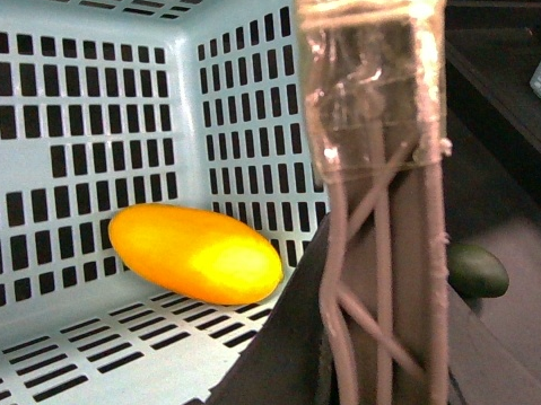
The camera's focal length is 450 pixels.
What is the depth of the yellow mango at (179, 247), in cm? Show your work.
Actual span ≈ 11.7 cm
Endpoints: (110, 227), (281, 277)
Apparent span = √((281 - 110)² + (277 - 227)²) = 178 px
Depth = focal length · actual span / apparent span = 450 · 11.7 / 178 = 29.6 cm
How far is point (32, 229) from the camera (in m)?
0.276
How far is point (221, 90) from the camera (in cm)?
32.4
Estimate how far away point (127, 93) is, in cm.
32.3
